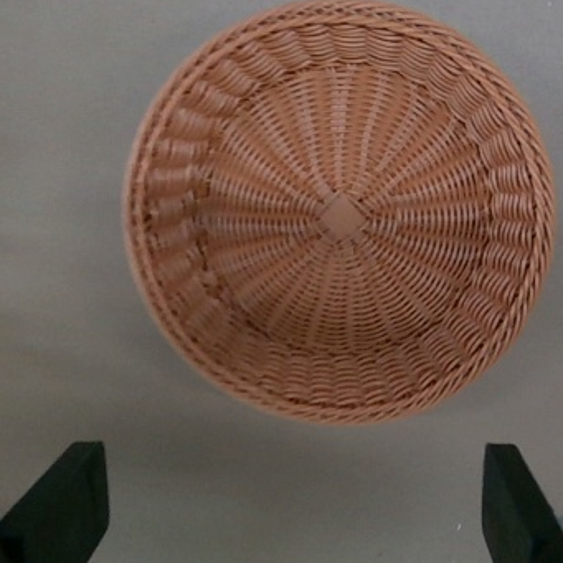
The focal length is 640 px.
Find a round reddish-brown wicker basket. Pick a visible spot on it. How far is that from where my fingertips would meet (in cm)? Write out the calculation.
Where the fingertips would meet: pixel (300, 453), depth ~ 16.3 cm
Round reddish-brown wicker basket: pixel (337, 213), depth ~ 48.2 cm
Forward = object depth - fingertip depth = 48.2 - 16.3 = 31.9 cm
Right of the fingertips ~ 0.4 cm
Down from the fingertips ~ -7.8 cm
Straight-line distance = sqrt(forward**2 + right**2 + down**2) = sqrt(31.9**2 + 0.4**2 + (-7.8)**2) = 32.8 cm
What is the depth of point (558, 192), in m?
0.485
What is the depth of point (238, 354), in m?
0.478
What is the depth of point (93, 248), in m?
0.505
